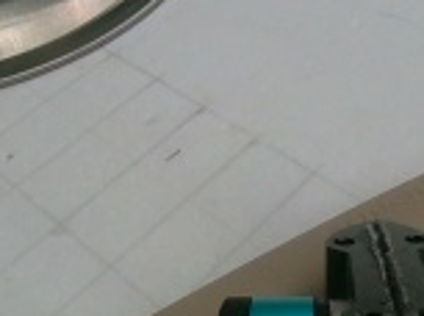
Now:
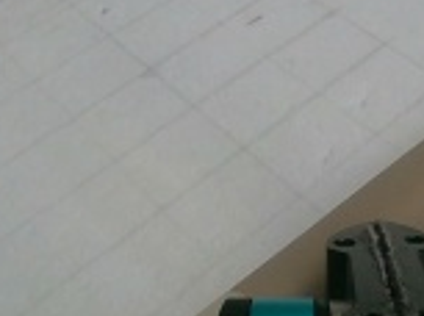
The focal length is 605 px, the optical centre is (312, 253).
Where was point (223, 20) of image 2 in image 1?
[138, 158]
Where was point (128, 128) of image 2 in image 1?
[37, 300]
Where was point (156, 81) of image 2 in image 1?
[67, 238]
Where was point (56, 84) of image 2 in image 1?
out of view
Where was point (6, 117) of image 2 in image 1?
out of view
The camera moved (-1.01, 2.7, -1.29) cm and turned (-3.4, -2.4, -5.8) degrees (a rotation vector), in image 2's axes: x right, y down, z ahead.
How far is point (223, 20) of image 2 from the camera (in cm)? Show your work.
Same point in image 1: (138, 158)
Lens distortion: small
Corrected for the turn = (138, 158) rotated by (3.4, 2.4, 5.8) degrees = (175, 106)
Disparity in y = 106 - 20 = 86 px
Pixels from centre = 106 - 253 = -147 px
Depth = (focal length · move down - pixels from centre · move ahead) / disparity = (605 · 2.7 - (-147) · (-1.29)) / 86 = (1633.5 - 189.63) / 86 = 1443.87 / 86 = 16.8 cm
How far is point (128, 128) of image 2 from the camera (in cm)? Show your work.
Same point in image 1: (37, 300)
Lens distortion: small
Corrected for the turn = (37, 300) rotated by (3.4, 2.4, 5.8) degrees = (66, 237)
Disparity in y = 237 - 128 = 109 px
Pixels from centre = 237 - 253 = -16 px
Depth = (focal length · move down - pixels from centre · move ahead) / disparity = (605 · 2.7 - (-16) · (-1.29)) / 109 = (1633.5 - 20.64) / 109 = 1612.86 / 109 = 14.8 cm
